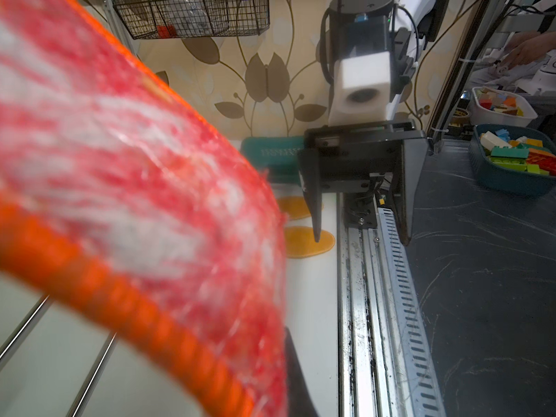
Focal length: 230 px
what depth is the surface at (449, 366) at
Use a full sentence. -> Seen from the camera, the surface at (449, 366) lies at a depth of 341 millimetres.
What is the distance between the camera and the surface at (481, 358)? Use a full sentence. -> Measured from the camera, the surface at (481, 358) is 348 millimetres away.
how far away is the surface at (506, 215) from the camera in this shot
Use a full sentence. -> The surface at (506, 215) sits 544 millimetres from the camera.
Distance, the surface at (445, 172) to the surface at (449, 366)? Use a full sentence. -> The straight-line distance between the surface at (445, 172) and the surface at (449, 366) is 489 millimetres.
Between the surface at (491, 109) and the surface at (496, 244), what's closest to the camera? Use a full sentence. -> Of the surface at (491, 109) and the surface at (496, 244), the shallower in depth is the surface at (496, 244).
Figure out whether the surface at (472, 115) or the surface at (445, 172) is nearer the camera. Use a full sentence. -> For the surface at (445, 172) versus the surface at (472, 115), closer to the camera is the surface at (445, 172).
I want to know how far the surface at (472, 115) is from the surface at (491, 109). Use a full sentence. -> The surface at (472, 115) and the surface at (491, 109) are 51 millimetres apart.
